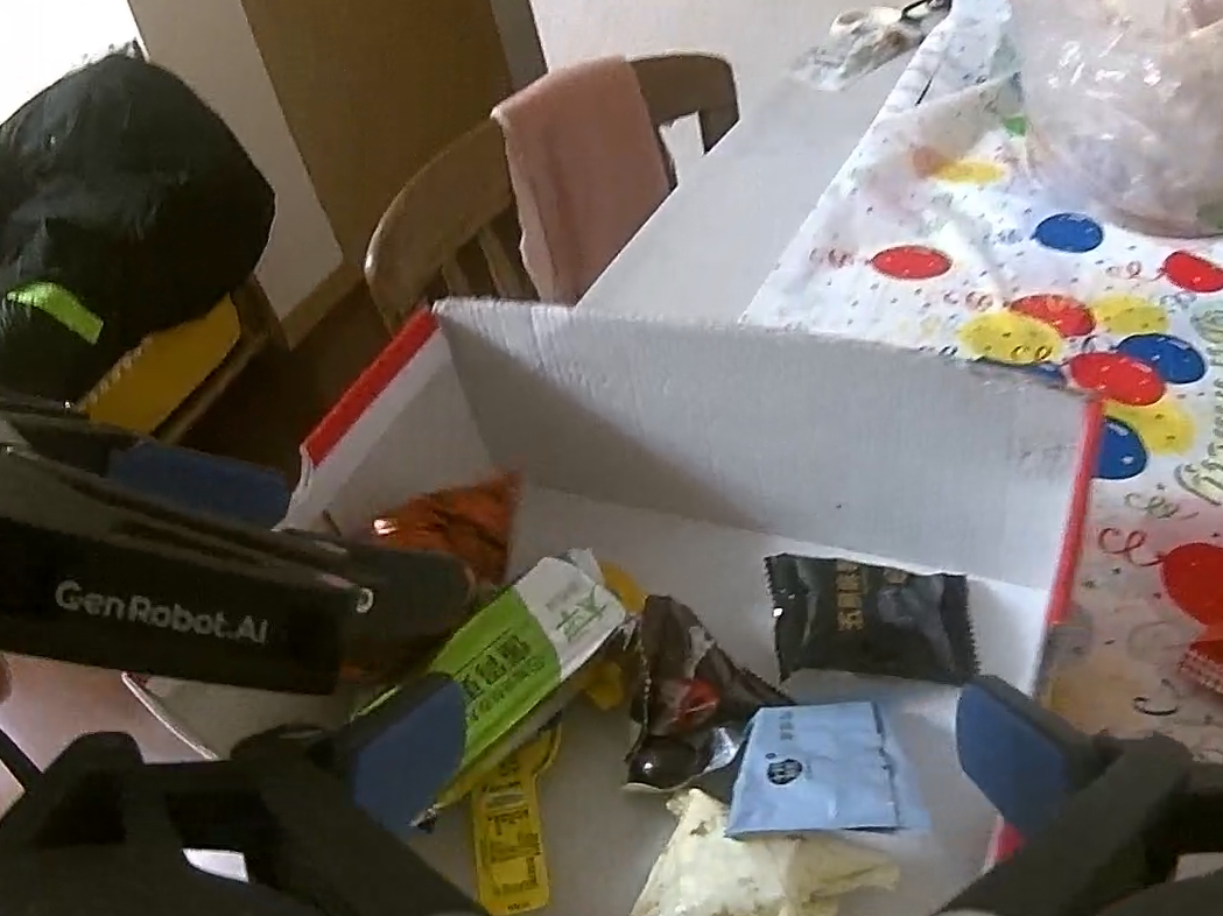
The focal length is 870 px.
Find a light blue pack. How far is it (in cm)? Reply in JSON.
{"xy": [821, 767], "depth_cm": 26.5}
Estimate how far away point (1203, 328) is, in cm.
43.8
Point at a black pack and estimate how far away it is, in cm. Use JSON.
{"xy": [869, 615], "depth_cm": 31.0}
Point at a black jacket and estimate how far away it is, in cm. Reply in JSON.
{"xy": [92, 203], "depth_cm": 129.1}
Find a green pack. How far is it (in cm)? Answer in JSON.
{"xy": [512, 657], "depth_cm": 30.6}
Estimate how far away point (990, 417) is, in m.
0.29
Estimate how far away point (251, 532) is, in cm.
13.4
